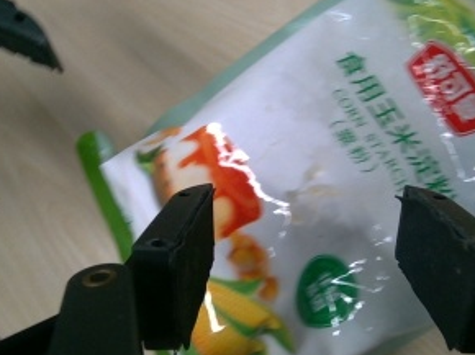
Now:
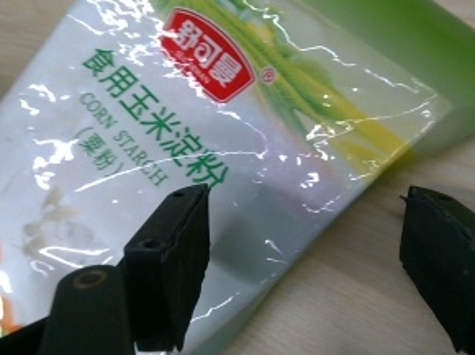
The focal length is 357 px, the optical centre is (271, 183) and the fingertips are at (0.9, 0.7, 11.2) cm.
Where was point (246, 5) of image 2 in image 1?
out of view
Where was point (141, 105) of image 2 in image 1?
[388, 116]
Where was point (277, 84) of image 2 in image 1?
out of view
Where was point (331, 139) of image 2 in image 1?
out of view
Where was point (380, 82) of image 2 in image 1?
out of view
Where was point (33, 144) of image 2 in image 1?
[292, 121]
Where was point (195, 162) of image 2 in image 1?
[431, 183]
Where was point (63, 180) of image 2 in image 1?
[320, 162]
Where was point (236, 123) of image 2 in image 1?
[470, 156]
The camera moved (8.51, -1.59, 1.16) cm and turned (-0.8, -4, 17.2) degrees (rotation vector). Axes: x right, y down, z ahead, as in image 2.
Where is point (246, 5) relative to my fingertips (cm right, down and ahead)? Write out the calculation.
Same point in image 1: out of view, so can't triangulate
Depth by eye ≈ 11.1 cm
Right of the camera = (x − centre x) × depth / focal length = (246 − 271) × 11.1 / 357 = -0.8 cm
Down from the camera = (y − centre y) × depth / focal length = (5 − 183) × 11.1 / 357 = -5.5 cm
From the fingertips = (right, down, depth) − fingertips = (-0.8, -5.5, 11.1) − (0.9, 0.7, 11.2) = (-1.7, -6.2, -0.1) cm
Would the fingertips close on that exact spot? no
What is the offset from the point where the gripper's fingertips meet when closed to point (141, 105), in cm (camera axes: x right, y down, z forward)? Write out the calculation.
Same point in image 1: (388, 116)
Lens distortion: small
With the camera's turn undone = (388, 116) rotated by (0.8, 4, -17.2) degrees = (390, 73)
Disparity in x = 390 − 141 = 249 px
Pixels from centre = 390 − 271 = 119 px
Depth = (focal length × move right − pixels from centre × move ahead) / disparity = (357 × 8.51 − 119 × 1.16) / 249 = (3038.07 − 138.04) / 249 = 2900.03 / 249 = 11.6 cm
Right of the camera = (x − centre x) × depth / focal length = (141 − 271) × 11.6 / 357 = -4.2 cm
Down from the camera = (y − centre y) × depth / focal length = (105 − 183) × 11.6 / 357 = -2.5 cm
From the fingertips = (right, down, depth) − fingertips = (-4.2, -2.5, 11.6) − (0.9, 0.7, 11.2) = (-5.1, -3.2, 0.4) cm
Would the fingertips close on that exact spot? no
